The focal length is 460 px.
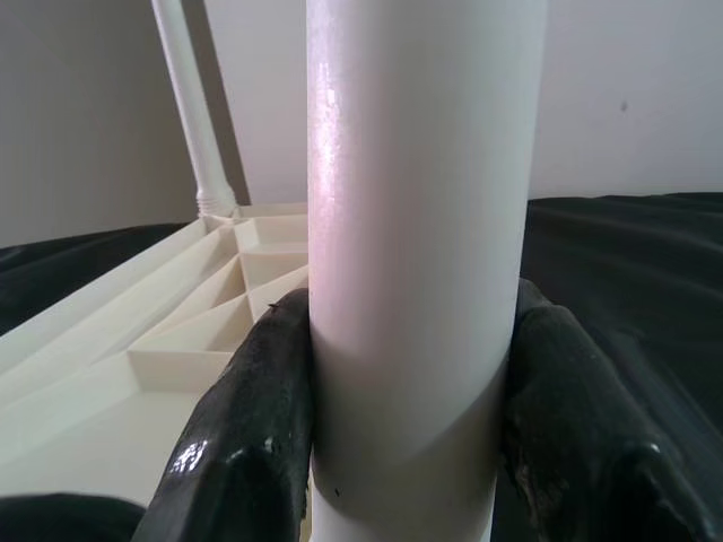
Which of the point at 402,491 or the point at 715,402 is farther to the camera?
the point at 715,402

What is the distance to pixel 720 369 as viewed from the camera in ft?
0.872

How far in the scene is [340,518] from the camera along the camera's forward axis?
79 millimetres

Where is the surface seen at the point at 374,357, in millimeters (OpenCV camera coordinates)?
(2, 14, 67)

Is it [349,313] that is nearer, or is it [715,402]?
[349,313]

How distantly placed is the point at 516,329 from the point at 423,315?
0.063 feet

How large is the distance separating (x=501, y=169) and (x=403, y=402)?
3.6cm

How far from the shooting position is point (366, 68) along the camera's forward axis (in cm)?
6.2

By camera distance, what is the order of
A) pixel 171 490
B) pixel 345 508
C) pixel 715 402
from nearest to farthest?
pixel 171 490
pixel 345 508
pixel 715 402

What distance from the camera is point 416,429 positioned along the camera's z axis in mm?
68

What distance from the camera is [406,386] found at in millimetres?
67

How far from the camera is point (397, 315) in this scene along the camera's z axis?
0.214 ft

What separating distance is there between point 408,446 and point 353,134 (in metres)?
0.047

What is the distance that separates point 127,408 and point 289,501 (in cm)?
25.9

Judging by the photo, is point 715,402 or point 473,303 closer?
point 473,303

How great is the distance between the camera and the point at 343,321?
0.227 feet

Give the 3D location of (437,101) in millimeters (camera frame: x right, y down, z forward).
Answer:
(10, -22, 60)

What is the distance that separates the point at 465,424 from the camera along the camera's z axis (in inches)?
2.73

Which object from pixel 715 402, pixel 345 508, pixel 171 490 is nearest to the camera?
pixel 171 490

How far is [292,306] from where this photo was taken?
0.080 metres

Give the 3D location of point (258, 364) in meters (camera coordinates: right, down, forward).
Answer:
(-0.015, 0.014, 0.065)
